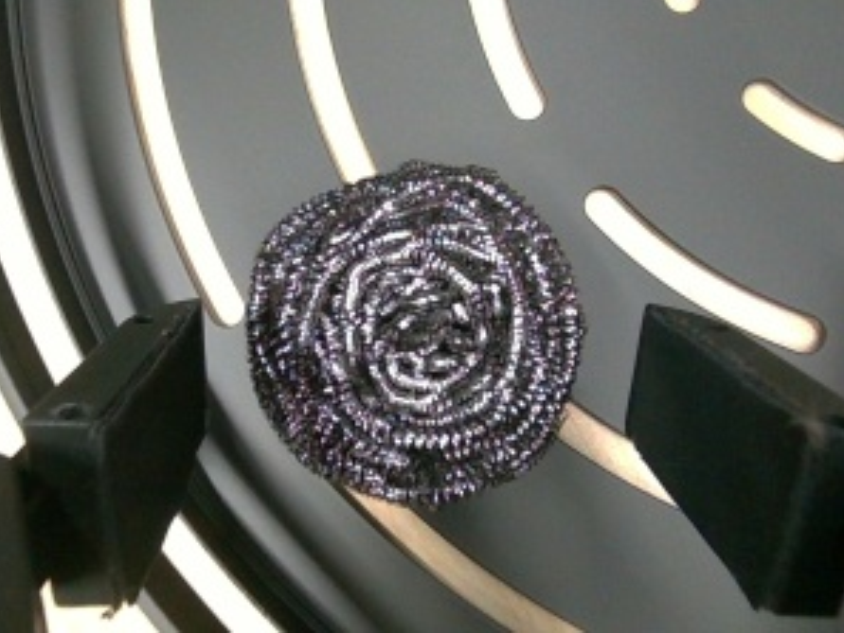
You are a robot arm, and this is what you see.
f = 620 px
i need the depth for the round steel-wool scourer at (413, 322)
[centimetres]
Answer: 9.7
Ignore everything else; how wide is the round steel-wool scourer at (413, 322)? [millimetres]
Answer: 56
